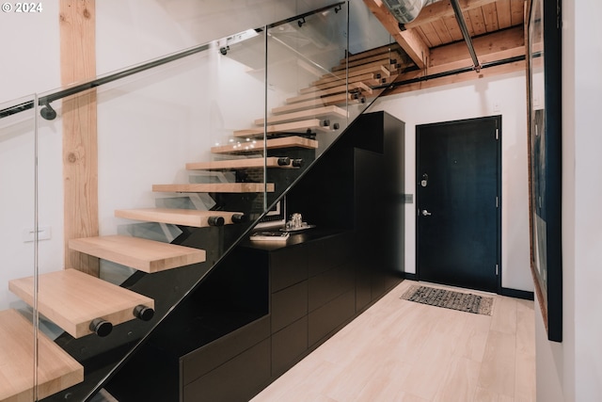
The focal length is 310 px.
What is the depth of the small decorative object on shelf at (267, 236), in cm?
269.5
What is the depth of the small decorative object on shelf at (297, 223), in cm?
328.7
